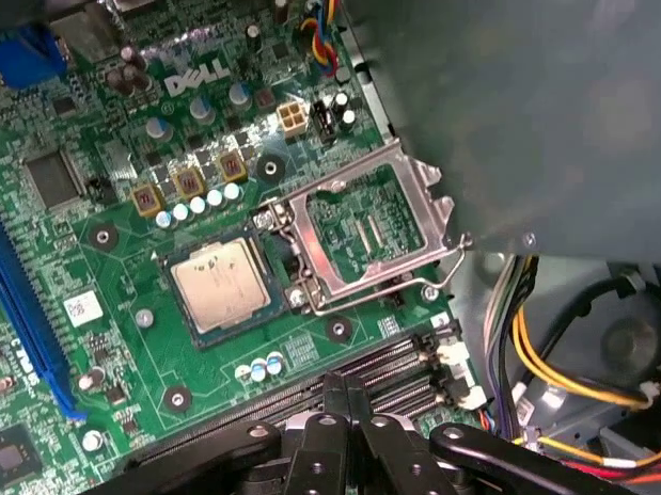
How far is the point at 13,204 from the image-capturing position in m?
0.171

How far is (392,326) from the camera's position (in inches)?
7.43

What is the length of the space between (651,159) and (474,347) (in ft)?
0.460

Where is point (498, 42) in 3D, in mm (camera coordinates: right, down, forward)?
(40, -49, 102)

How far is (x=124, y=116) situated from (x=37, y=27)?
0.043 meters

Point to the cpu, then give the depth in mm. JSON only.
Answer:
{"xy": [219, 285], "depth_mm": 174}

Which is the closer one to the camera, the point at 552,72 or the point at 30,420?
the point at 552,72

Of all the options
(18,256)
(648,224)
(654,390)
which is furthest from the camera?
(18,256)

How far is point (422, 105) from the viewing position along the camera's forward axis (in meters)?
0.155

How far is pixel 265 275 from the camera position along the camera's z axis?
0.586 ft

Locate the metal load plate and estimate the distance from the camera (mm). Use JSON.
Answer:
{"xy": [423, 203], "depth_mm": 162}

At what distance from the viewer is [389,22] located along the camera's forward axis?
0.155m

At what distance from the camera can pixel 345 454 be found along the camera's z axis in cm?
9.1

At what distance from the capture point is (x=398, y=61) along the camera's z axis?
16.0 cm

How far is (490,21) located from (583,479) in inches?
4.07

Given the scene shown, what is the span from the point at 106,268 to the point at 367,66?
144mm

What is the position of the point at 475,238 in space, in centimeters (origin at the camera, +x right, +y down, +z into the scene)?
(5.3, -0.3, 15.6)

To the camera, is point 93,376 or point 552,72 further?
point 93,376

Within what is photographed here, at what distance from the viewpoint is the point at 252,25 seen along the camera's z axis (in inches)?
7.10
